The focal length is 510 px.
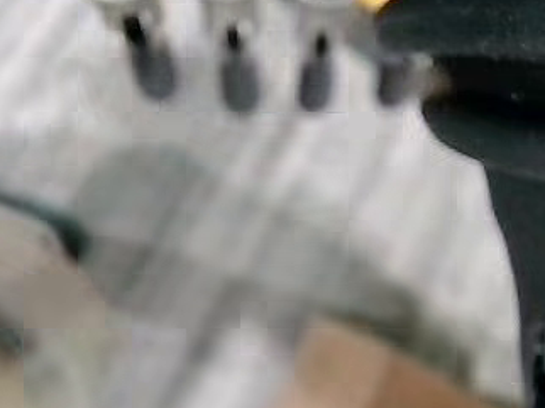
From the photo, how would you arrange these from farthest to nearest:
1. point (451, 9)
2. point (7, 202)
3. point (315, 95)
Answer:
point (7, 202)
point (315, 95)
point (451, 9)

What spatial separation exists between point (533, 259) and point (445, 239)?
60.8 cm

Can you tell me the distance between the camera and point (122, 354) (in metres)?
0.521

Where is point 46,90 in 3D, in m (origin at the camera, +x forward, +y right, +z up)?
(0.510, -0.228, 0.114)

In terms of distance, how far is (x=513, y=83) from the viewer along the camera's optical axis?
0.061m

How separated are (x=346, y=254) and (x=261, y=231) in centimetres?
10.9

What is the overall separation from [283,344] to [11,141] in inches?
14.06

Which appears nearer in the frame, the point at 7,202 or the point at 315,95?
the point at 315,95

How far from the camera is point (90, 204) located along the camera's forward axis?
518 mm

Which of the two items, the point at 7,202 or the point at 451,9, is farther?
the point at 7,202

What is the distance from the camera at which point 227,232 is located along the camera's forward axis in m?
0.563

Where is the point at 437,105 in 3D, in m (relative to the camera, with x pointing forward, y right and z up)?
(0.074, 0.024, 0.014)

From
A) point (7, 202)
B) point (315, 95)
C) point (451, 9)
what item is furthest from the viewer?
point (7, 202)

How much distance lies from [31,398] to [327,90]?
0.138 m

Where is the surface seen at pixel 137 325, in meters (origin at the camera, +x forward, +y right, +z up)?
(0.527, -0.140, -0.127)

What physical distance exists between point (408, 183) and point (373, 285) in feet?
0.440

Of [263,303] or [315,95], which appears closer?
[315,95]

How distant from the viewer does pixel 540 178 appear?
0.062 m

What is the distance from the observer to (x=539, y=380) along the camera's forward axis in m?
0.092

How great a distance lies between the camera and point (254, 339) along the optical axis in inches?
22.29

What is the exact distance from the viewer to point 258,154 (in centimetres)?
58.0

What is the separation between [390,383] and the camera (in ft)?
1.355

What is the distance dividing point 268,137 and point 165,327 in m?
0.238
